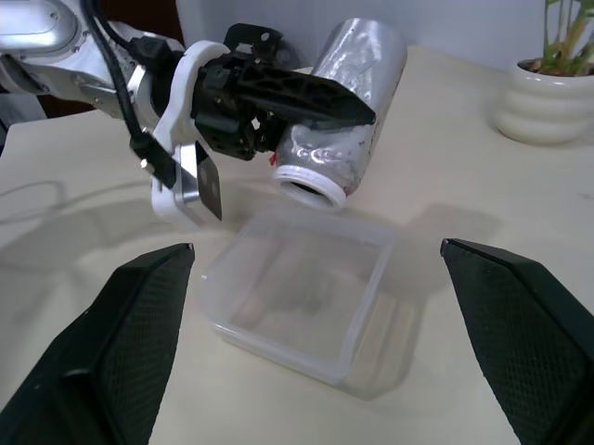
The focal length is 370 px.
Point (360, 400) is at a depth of 215mm.
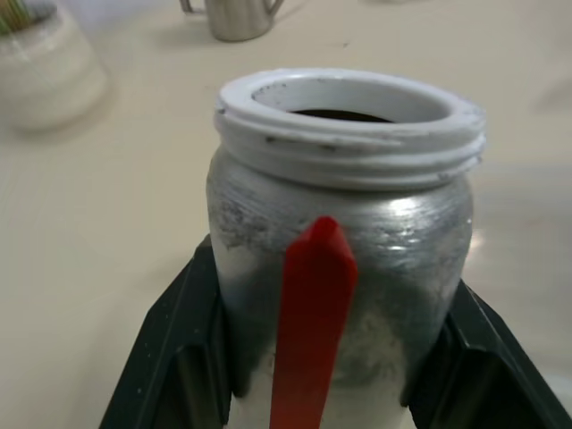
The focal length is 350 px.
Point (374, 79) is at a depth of 66mm.
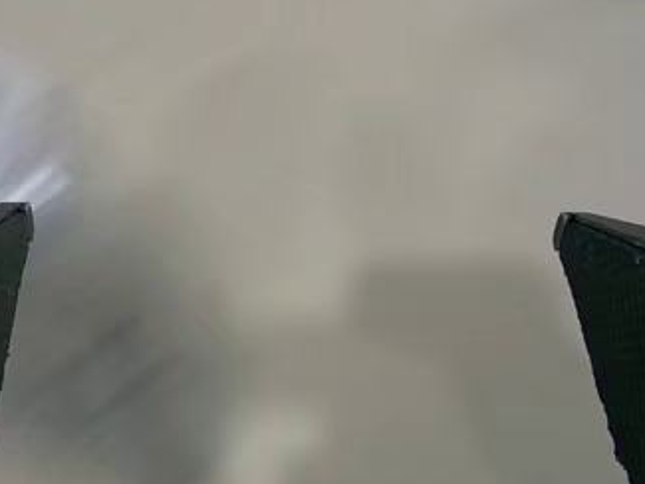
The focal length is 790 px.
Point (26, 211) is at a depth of 100mm.
